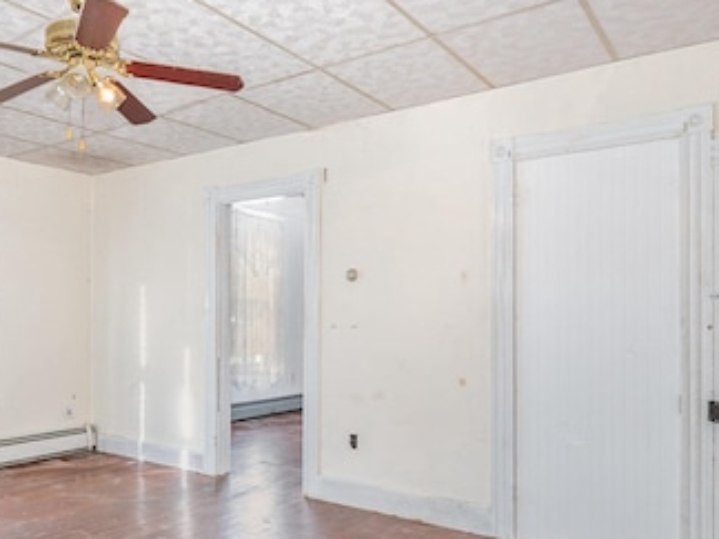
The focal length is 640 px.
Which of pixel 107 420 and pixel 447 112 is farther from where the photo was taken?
pixel 107 420

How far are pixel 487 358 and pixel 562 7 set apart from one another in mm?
1977

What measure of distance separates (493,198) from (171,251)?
2.83 m

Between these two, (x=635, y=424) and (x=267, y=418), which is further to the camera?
(x=267, y=418)

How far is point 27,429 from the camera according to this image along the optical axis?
5249mm

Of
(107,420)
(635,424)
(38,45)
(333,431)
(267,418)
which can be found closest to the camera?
(38,45)

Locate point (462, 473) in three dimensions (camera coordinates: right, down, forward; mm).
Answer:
(609, 1280, 4118)

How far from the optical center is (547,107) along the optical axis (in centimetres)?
404

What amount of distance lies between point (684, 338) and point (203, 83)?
2761 millimetres

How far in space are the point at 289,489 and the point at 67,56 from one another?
362 cm

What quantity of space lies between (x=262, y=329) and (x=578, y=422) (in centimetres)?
518

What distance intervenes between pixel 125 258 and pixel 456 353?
3.29m

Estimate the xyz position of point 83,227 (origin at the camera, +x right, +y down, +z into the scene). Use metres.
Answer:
(-2.73, -0.42, 5.89)

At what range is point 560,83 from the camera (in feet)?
13.1

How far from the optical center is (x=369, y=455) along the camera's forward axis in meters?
4.44

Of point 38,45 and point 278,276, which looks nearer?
point 38,45

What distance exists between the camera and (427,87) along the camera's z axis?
159 inches

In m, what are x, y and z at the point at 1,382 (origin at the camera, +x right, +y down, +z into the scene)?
(-3.13, 0.99, 5.04)

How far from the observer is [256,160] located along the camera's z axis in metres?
5.09

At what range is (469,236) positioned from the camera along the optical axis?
4.21m

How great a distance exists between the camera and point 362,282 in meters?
4.55

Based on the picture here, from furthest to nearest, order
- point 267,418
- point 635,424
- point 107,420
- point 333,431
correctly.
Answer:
point 267,418 > point 107,420 > point 333,431 > point 635,424

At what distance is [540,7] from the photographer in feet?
10.2
